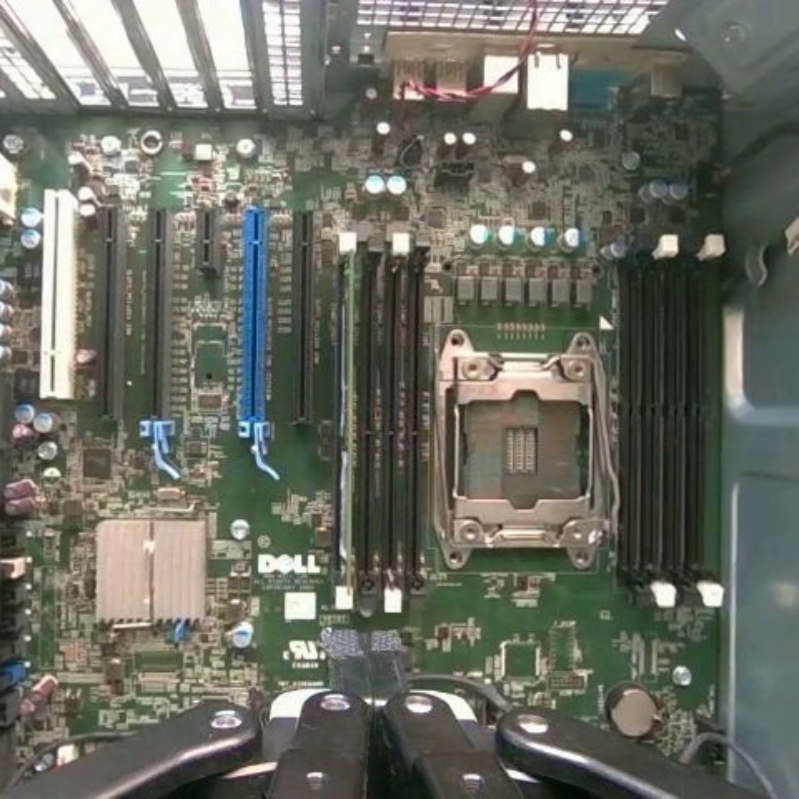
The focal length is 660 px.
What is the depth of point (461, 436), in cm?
28.6
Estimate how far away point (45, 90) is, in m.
0.267
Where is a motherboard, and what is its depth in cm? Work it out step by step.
Pixel: (367, 375)
Opposite edges: (16, 417), (716, 421)
Apparent size = √((716 − 16)² + (421 − 417)²) = 700 px
Physical size ≈ 30.7 cm
Depth = focal length × physical size ÷ apparent size = 660 × 30.7 ÷ 700 = 28.9 cm
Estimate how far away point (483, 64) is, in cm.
26.6
